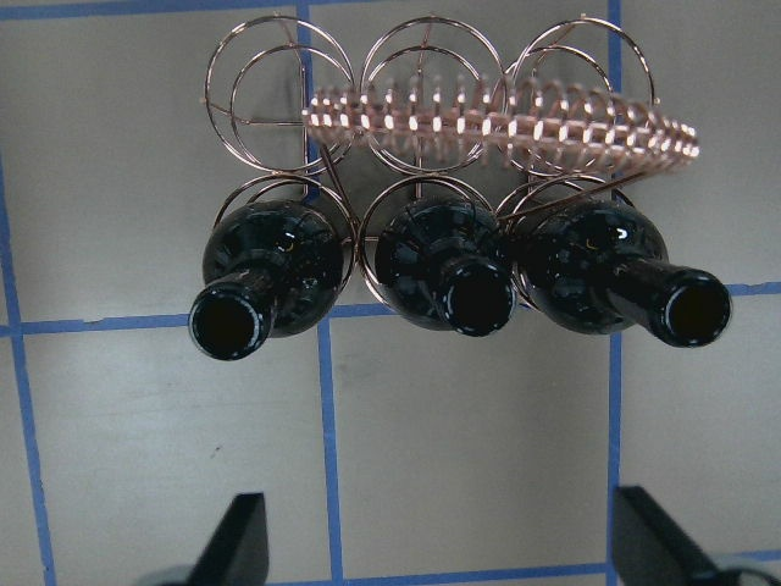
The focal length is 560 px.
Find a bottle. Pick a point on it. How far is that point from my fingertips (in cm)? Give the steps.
Where the fingertips would meet: at (436, 501), depth ≈ 16.0 cm
Bottle: at (272, 256), depth ≈ 25.2 cm
Forward = object depth - fingertip depth = 25.2 - 16.0 = 9.2 cm
Right of the fingertips ≈ -6.7 cm
Down from the fingertips ≈ -7.5 cm
Distance = √(forward² + right² + down²) = √(9.2² + (-6.7)² + (-7.5)²) = 13.6 cm
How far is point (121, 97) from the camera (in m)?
0.426
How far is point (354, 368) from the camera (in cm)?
46.0
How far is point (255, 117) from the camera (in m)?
0.431
